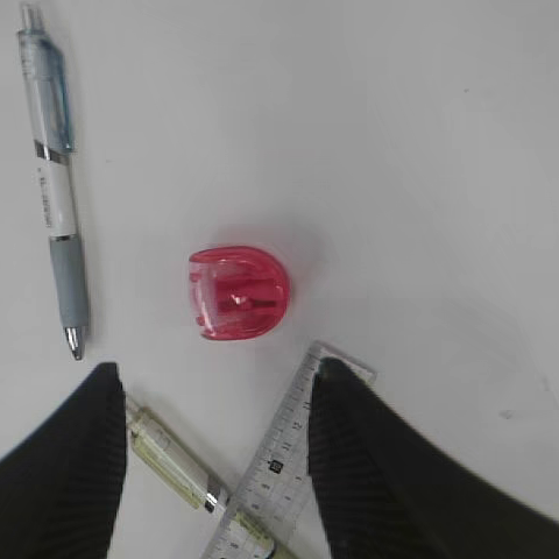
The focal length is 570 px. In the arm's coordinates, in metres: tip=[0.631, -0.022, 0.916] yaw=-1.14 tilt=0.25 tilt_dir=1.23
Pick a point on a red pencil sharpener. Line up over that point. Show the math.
Red pencil sharpener: at (239, 284)
Going straight down, the gripper lands at: (258, 255)
Offset right in the image: about -0.008 m
Offset up in the image: about -0.012 m
Image right, in the arm's axes = (cos(yaw), sin(yaw)) = (cos(-1.14), sin(-1.14)) = (0.418, -0.909)
Image up, in the arm's axes = (-sin(yaw), cos(yaw)) = (0.909, 0.418)
Move = offset right * image right + offset up * image up = -0.008 * (0.418, -0.909) + (-0.012) * (0.909, 0.418) = (-0.014, 0.002) m
Goal = tip + move = (0.631, -0.022) + (-0.014, 0.002) = (0.617, -0.020) m
Length of the move = sqrt((-0.014)^2 + 0.002^2) = 0.014 m
Lined up before the move (within 0.02 m)? 0.014 < 0.02, so yes
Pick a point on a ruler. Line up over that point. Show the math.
Ruler: at (268, 501)
Going straight down, the gripper lands at: (258, 255)
Offset right in the image: about 0.006 m
Offset up in the image: about -0.114 m
Image right, in the arm's axes = (cos(yaw), sin(yaw)) = (cos(-1.14), sin(-1.14)) = (0.418, -0.909)
Image up, in the arm's axes = (-sin(yaw), cos(yaw)) = (0.909, 0.418)
Move = offset right * image right + offset up * image up = 0.006 * (0.418, -0.909) + (-0.114) * (0.909, 0.418) = (-0.101, -0.053) m
Goal = tip + move = (0.631, -0.022) + (-0.101, -0.053) = (0.530, -0.075) m
Length of the move = sqrt((-0.101)^2 + (-0.053)^2) = 0.114 m
Lined up before the move (within 0.02 m)? 0.114 >= 0.02, so no
